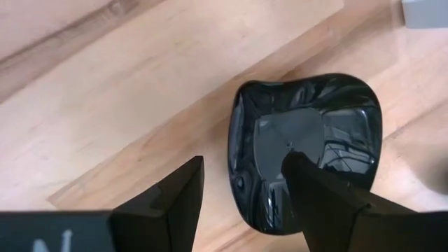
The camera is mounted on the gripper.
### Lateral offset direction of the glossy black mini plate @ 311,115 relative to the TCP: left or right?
Right.

